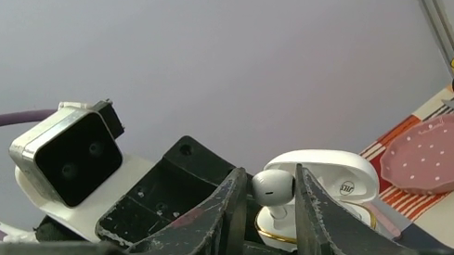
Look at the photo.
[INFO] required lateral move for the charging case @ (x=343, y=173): right
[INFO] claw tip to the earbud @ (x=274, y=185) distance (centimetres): 0.8
